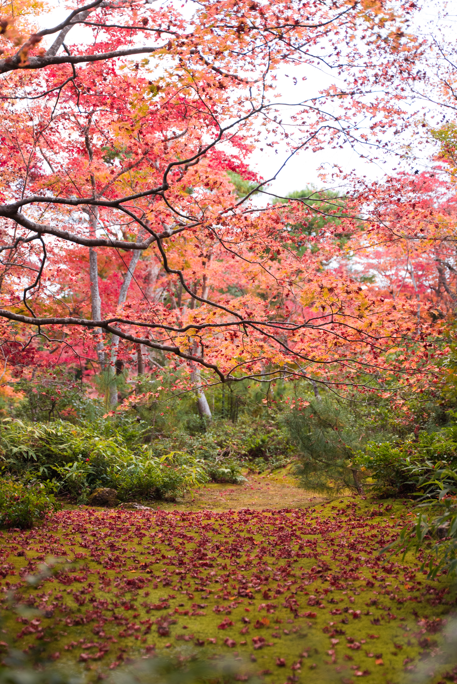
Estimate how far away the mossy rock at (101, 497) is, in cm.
601.6
